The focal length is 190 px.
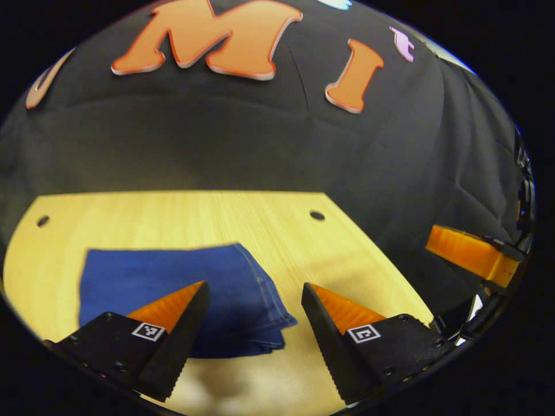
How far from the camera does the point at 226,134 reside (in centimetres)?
41.9

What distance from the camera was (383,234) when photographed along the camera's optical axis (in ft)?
2.725

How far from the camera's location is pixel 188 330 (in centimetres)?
7.9

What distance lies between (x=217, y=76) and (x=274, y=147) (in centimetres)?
27.1

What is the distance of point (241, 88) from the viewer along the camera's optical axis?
32.9cm

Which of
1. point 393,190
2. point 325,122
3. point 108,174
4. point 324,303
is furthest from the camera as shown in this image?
point 393,190

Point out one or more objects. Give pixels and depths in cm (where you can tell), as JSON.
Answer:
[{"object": "wooden table", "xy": [246, 225]}, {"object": "black cloth wall", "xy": [235, 144], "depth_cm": 44.9}, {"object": "blue jeans", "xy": [175, 285]}]

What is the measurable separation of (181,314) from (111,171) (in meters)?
0.487

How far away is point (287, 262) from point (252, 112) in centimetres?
39.3

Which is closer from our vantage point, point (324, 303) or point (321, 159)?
point (324, 303)

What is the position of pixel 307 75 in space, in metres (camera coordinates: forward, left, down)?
(0.337, -0.087, -0.366)

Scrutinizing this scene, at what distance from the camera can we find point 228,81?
30.4 cm

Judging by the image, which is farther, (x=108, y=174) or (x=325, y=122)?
(x=325, y=122)

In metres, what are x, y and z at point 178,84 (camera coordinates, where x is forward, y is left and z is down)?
(0.268, 0.199, -0.307)

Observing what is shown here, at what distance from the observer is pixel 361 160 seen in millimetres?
613

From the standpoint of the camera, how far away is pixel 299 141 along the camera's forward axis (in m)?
0.503

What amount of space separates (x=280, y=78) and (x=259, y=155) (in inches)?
9.81

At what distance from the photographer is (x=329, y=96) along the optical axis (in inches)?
15.37
